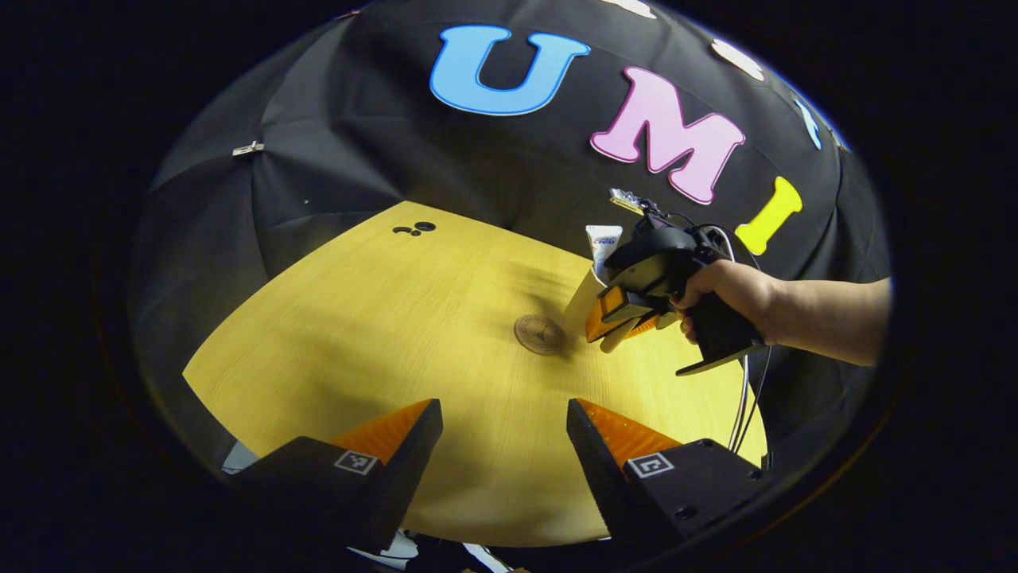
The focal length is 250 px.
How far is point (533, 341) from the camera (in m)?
0.375
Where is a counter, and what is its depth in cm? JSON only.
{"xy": [382, 317], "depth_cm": 32.0}
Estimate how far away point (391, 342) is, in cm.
29.5
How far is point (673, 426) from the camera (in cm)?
30.2
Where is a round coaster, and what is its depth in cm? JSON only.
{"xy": [539, 333], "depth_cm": 39.3}
